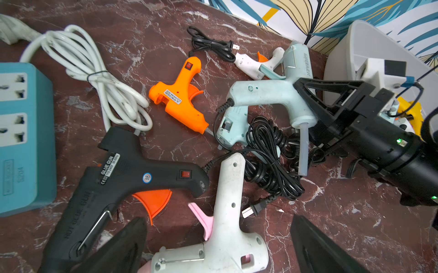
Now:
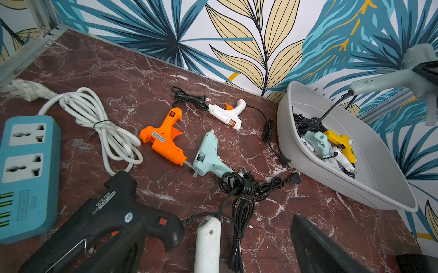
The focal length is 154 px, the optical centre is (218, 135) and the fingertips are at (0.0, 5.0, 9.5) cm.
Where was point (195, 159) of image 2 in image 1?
[220, 127]
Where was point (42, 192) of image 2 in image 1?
[30, 162]
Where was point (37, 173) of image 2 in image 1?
[22, 139]
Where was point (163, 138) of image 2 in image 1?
[178, 98]
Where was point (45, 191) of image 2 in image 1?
[33, 161]
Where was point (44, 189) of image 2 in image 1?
[32, 158]
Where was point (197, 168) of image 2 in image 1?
[222, 138]
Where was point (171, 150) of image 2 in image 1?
[190, 114]
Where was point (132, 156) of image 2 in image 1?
[138, 120]
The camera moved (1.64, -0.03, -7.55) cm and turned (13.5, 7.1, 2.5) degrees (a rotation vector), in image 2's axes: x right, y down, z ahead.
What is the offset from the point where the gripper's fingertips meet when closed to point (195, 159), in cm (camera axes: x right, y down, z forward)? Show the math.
Match in image 1: (220, 127)
Lens distortion: small
Corrected for the turn = (220, 127) rotated by (-13.5, -7.1, -2.5) degrees = (201, 164)
Disparity in x = 201 - 195 = 6 px, too small to triangulate
Estimated depth ≈ 32.1 cm
Right of the camera ≈ -4.9 cm
Down from the camera ≈ 4.7 cm
Offset = (right, down, depth) - fingertips = (-4.9, 4.7, 32.1) - (0.0, 5.0, 9.5) = (-4.9, -0.3, 22.6) cm
Between the fingers? no
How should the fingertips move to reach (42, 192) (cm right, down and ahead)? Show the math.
Match in image 1: (30, 162)
Lens distortion: small
Corrected for the turn = (30, 162) rotated by (-13.5, -7.1, -2.5) degrees = (-46, 223)
Disparity in x = -46 - 42 = -88 px
Pixels from centre = -46 - 218 = -264 px
Depth = (focal length * move right - pixels from centre * move ahead) / disparity = (154 * 1.64 - (-264) * (-7.55)) / (-88) = (252.56 - 1993.2) / (-88) = -1740.64 / (-88) = 19.8 cm
Right of the camera ≈ -22.8 cm
Down from the camera ≈ 6.9 cm
Offset = (right, down, depth) - fingertips = (-22.8, 6.9, 19.8) - (0.0, 5.0, 9.5) = (-22.8, 1.9, 10.3) cm
Between the fingers? no
